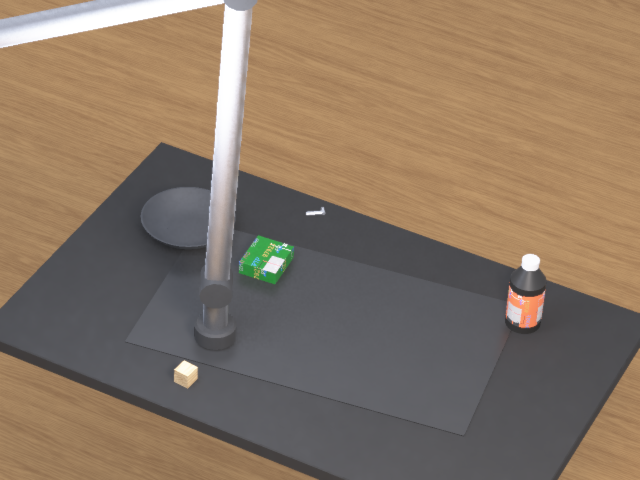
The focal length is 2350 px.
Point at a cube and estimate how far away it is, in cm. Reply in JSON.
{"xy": [185, 374], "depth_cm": 394.3}
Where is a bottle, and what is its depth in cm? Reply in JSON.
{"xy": [526, 296], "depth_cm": 404.3}
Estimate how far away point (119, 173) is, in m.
5.871
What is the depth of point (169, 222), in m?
4.284
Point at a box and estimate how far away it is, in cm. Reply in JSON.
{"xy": [266, 259], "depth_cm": 418.0}
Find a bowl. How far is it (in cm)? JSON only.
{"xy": [178, 217], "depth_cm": 429.7}
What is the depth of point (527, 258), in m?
4.033
